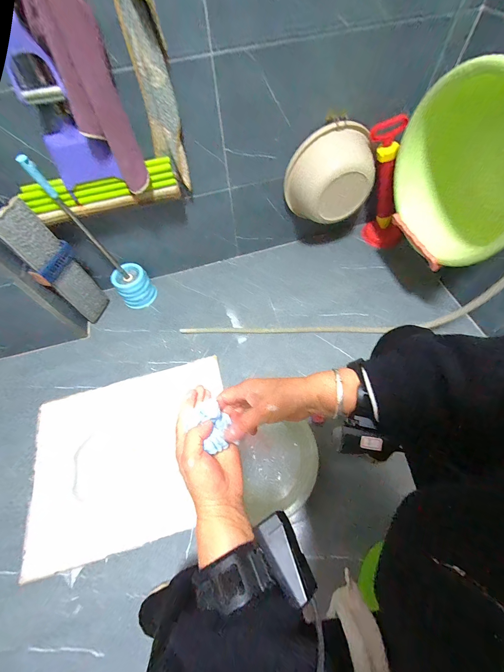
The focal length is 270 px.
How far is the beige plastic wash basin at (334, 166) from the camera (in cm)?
82.2
